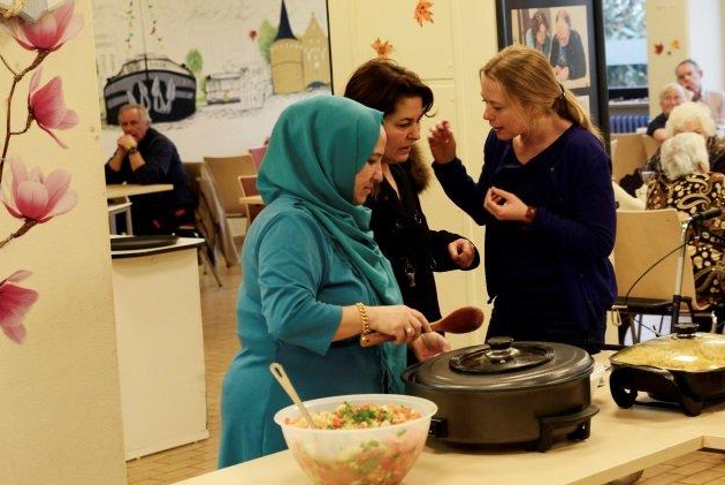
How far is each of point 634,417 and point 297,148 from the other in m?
0.82

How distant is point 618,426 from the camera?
2411mm

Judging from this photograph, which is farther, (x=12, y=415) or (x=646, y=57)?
(x=646, y=57)

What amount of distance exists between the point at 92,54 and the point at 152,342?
2122 mm

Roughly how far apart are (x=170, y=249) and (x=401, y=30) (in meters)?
1.43

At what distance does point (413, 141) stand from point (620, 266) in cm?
238

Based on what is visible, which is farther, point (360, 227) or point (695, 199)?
point (695, 199)

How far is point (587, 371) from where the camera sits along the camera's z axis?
2282mm

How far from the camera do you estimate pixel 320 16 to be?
1304 centimetres

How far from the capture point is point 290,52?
12955mm

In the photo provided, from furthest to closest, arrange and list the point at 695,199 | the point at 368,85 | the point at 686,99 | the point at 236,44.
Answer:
the point at 236,44 > the point at 686,99 > the point at 695,199 > the point at 368,85

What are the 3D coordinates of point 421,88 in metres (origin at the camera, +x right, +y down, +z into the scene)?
(0.14, -0.37, 3.09)

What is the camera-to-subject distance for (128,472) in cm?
522

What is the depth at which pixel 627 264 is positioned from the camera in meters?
5.25

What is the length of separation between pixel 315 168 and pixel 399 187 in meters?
0.80

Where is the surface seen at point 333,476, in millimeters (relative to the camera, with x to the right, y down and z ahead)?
(-46, 371, 2074)

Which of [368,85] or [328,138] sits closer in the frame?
[328,138]

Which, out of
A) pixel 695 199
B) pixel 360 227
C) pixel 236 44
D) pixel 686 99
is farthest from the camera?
pixel 236 44

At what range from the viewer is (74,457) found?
143 inches

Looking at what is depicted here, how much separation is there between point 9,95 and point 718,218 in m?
2.97

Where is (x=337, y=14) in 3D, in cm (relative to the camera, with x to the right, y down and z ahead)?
(-9, -81, 457)

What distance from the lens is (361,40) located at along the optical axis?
4.62 m

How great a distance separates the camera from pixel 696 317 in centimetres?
527
